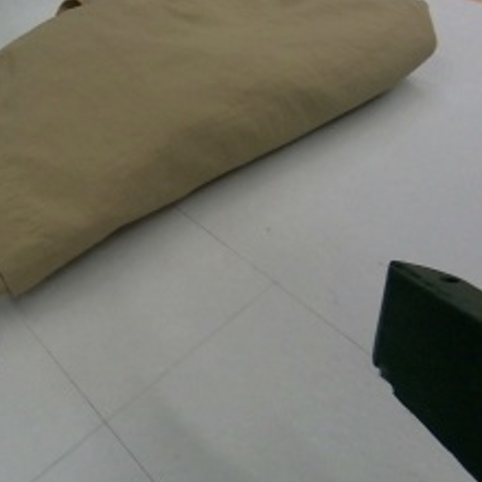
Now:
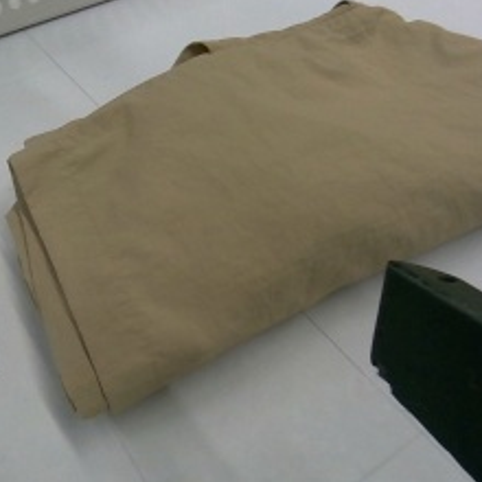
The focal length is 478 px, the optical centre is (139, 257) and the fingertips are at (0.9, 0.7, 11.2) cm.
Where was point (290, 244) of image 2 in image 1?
[147, 138]
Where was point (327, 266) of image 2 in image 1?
[182, 155]
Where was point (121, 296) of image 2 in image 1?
[9, 194]
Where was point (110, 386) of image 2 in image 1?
[5, 267]
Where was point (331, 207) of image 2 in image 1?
[179, 106]
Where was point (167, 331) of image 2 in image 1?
[49, 216]
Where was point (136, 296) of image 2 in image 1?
[22, 193]
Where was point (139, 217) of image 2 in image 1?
[21, 133]
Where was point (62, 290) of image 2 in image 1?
out of view
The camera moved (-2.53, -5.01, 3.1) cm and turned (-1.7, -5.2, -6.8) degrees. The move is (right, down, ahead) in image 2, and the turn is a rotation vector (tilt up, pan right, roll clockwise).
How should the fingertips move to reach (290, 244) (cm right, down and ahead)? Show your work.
Match in image 1: (147, 138)
Lens distortion: small
Corrected for the turn = (147, 138) rotated by (1.7, 5.2, 6.8) degrees = (206, 126)
Disparity in y = 126 - 244 = -118 px
Pixels from centre = 126 - 257 = -131 px
Depth = (focal length * move down - pixels from centre * move ahead) / disparity = (478 * (-5.01) - (-131) * 3.1) / (-118) = (-2394.78 - (-406.1)) / (-118) = -1988.68 / (-118) = 16.9 cm
Right of the camera = (x - centre x) * depth / focal length = (290 - 139) * 16.9 / 478 = 5.3 cm
Down from the camera = (y - centre y) * depth / focal length = (244 - 257) * 16.9 / 478 = -0.5 cm
Offset = (right, down, depth) - fingertips = (5.3, -0.5, 16.9) - (0.9, 0.7, 11.2) = (4.4, -1.2, 5.7) cm
Between the fingers? no
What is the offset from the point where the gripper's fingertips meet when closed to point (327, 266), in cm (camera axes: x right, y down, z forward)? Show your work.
Match in image 1: (182, 155)
Lens distortion: small
Corrected for the turn = (182, 155) rotated by (1.7, 5.2, 6.8) degrees = (240, 147)
Disparity in y = 147 - 266 = -119 px
Pixels from centre = 147 - 257 = -110 px
Depth = (focal length * move down - pixels from centre * move ahead) / disparity = (478 * (-5.01) - (-110) * 3.1) / (-119) = (-2394.78 - (-341)) / (-119) = -2053.78 / (-119) = 17.3 cm
Right of the camera = (x - centre x) * depth / focal length = (327 - 139) * 17.3 / 478 = 6.8 cm
Down from the camera = (y - centre y) * depth / focal length = (266 - 257) * 17.3 / 478 = 0.3 cm
Offset = (right, down, depth) - fingertips = (6.8, 0.3, 17.3) - (0.9, 0.7, 11.2) = (5.9, -0.4, 6.1) cm
Between the fingers? no
